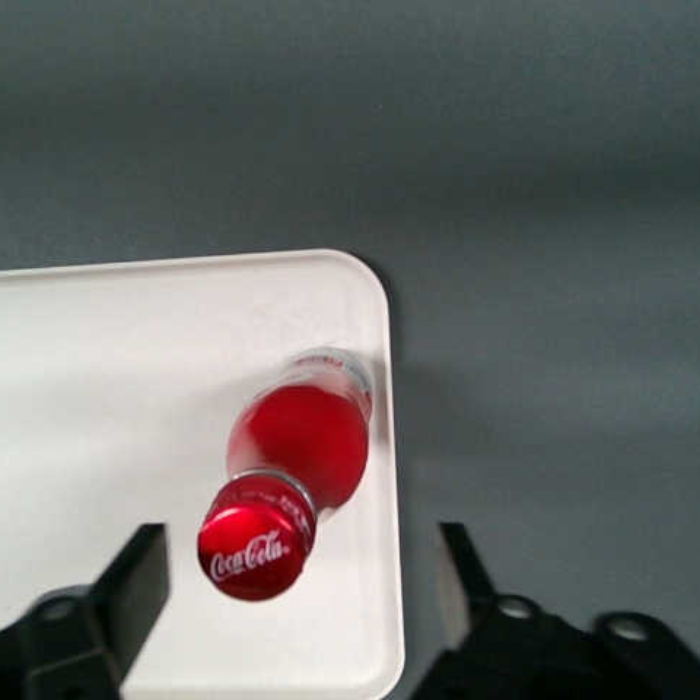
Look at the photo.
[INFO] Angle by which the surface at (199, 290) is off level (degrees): 0°
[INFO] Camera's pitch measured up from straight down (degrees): 7°
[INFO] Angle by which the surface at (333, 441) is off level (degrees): 60°
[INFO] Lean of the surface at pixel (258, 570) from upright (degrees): 84°
